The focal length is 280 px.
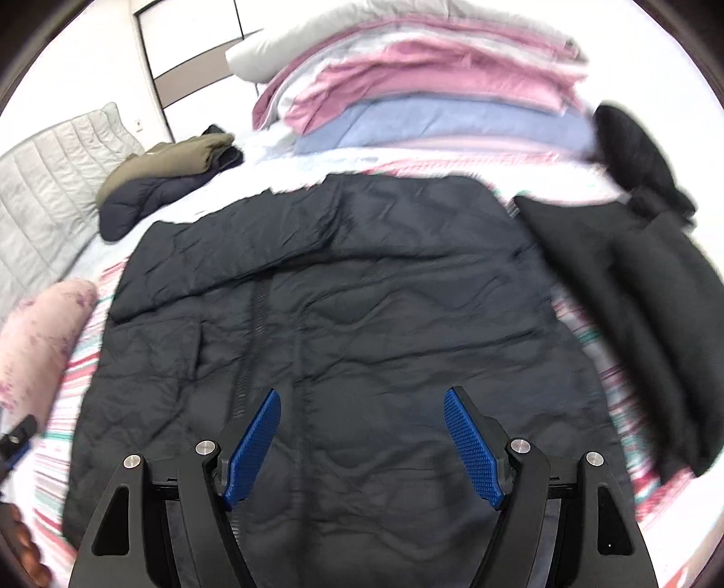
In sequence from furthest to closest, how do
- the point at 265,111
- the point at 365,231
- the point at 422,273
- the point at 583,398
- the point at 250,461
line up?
the point at 265,111, the point at 365,231, the point at 422,273, the point at 583,398, the point at 250,461

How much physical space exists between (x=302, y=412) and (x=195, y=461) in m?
0.14

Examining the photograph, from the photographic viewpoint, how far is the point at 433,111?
499 millimetres

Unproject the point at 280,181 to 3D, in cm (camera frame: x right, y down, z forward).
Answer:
(-17.9, -29.3, 55.4)

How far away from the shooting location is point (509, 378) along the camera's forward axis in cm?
17.5

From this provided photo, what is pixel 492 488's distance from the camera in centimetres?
6.0

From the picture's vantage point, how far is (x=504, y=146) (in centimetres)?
52.1

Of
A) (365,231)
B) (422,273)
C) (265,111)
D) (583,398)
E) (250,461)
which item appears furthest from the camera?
(265,111)

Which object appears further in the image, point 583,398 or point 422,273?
point 422,273

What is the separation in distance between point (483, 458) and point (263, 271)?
0.29 meters

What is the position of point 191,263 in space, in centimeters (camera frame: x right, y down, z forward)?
(-22.4, -6.5, 31.5)

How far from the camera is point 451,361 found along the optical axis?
0.643 ft

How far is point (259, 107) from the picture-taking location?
0.54 m

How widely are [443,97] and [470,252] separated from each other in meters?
0.49

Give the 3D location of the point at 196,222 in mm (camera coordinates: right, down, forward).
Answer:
(-280, -154, 398)

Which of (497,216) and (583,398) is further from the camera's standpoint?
(497,216)

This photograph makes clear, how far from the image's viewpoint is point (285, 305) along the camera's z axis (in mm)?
263

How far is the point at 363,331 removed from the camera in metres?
0.23

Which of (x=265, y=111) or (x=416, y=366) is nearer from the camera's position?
(x=416, y=366)

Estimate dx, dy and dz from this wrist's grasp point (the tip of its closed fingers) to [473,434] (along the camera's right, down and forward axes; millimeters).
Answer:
(36, 3, -49)

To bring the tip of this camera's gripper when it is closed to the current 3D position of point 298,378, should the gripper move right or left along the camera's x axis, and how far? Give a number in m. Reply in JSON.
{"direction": "left", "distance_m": 0.051}

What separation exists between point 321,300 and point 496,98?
2.075 feet

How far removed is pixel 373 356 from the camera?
21.2 centimetres

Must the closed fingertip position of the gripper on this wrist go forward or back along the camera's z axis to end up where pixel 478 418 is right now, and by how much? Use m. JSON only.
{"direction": "back", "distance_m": 0.042}

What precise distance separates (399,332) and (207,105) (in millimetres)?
2125

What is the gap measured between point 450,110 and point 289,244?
1.692ft

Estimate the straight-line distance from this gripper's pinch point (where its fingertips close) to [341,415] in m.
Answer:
0.07
